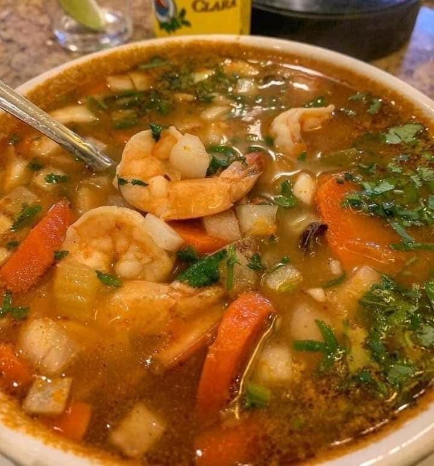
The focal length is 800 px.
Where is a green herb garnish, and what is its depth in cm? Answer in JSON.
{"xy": [204, 270], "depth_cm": 29.5}
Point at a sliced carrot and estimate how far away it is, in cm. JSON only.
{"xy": [230, 352], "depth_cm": 27.5}
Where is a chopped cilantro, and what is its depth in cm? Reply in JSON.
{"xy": [322, 347], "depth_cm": 28.3}
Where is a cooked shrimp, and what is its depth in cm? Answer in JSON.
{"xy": [180, 177], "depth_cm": 32.3}
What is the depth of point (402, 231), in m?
0.319
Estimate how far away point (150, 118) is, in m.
0.381
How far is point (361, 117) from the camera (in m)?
0.376
